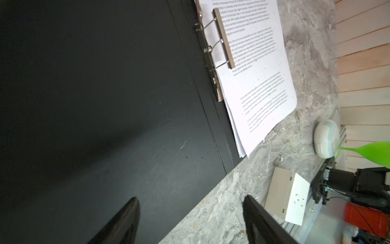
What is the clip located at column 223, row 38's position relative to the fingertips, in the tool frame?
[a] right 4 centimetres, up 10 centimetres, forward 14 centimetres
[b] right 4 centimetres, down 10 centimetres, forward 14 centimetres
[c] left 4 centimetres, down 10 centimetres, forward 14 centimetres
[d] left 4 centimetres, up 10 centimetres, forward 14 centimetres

a

